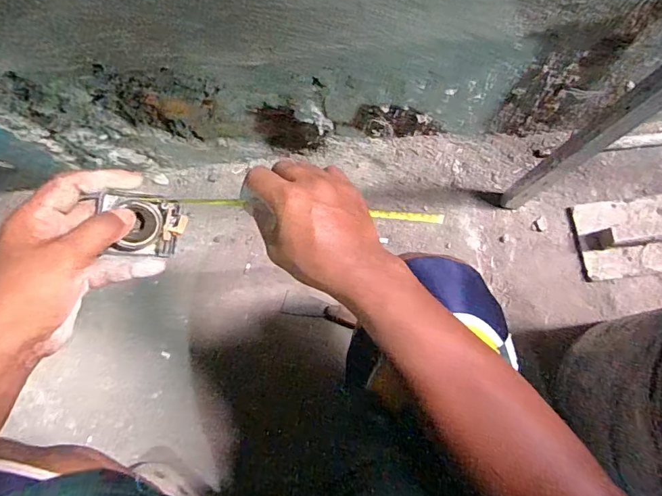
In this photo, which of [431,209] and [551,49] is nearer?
[551,49]

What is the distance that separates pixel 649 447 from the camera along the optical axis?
421 mm

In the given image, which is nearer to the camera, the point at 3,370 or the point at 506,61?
the point at 3,370

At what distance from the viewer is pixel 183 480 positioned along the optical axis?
2.424ft

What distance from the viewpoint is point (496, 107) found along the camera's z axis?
2.299 ft

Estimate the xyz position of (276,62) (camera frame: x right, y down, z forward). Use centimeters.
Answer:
(-6.6, -23.2, 53.9)

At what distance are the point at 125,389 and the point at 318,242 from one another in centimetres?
59.5

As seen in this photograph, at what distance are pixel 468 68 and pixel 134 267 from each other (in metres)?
0.486

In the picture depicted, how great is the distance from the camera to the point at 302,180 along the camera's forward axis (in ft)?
1.244

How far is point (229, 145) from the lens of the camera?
0.783 meters

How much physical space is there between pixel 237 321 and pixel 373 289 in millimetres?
491

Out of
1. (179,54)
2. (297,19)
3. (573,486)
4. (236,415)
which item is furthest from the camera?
(236,415)

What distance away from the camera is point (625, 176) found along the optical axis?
81.9cm

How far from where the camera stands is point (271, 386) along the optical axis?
775 mm

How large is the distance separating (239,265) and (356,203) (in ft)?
1.532

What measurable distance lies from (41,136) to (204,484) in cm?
57.8

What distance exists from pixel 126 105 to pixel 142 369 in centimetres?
43.2

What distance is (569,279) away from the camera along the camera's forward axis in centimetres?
78.9

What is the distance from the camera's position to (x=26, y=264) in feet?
1.093

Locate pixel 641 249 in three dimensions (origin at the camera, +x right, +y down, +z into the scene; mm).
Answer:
(581, 2, 776)

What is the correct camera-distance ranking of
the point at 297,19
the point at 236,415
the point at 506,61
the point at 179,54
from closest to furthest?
the point at 297,19 → the point at 179,54 → the point at 506,61 → the point at 236,415

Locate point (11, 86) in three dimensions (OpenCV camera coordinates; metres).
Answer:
(-0.387, -0.201, 0.569)

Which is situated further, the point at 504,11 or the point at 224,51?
the point at 224,51
